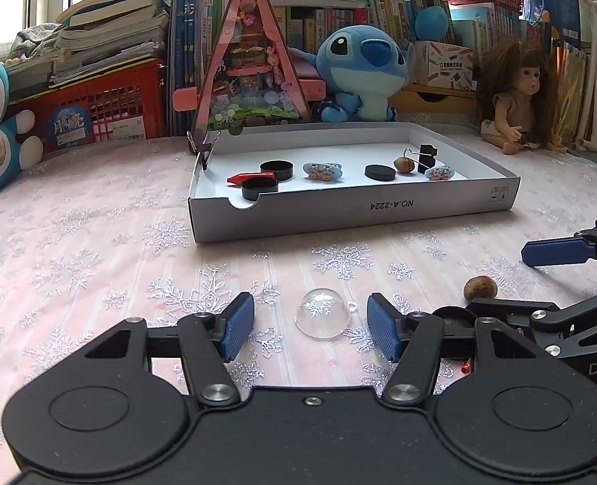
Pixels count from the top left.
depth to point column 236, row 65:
38.7 cm
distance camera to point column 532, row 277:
18.3 cm
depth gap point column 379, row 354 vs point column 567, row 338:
5.9 cm
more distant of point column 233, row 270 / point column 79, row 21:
point column 79, row 21
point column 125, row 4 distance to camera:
33.3 cm
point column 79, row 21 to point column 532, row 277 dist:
67.0 cm
